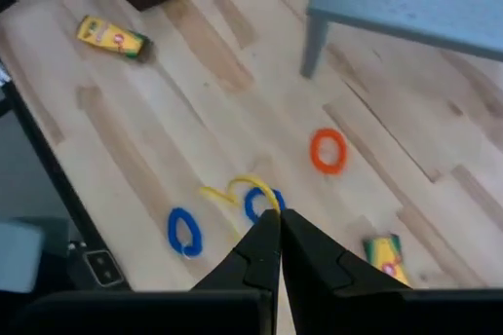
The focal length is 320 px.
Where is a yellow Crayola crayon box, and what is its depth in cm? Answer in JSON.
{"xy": [124, 42], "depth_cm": 42.6}
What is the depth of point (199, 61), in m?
0.428
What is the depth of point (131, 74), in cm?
43.4
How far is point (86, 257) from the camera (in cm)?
34.2
